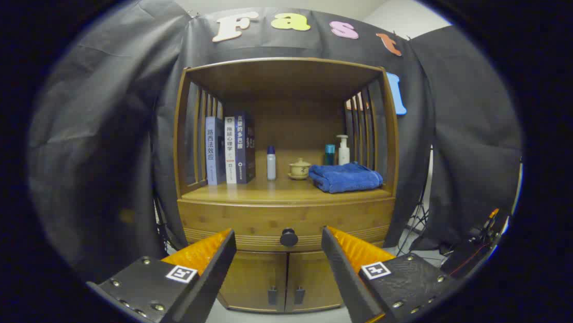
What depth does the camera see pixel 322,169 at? 0.482 m
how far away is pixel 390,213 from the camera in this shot 0.358 m
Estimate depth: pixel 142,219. 0.486 m
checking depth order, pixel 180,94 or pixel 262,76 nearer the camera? pixel 180,94
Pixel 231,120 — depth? 0.527 m
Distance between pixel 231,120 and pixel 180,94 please 0.218 m
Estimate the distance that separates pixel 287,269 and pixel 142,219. 0.640 m
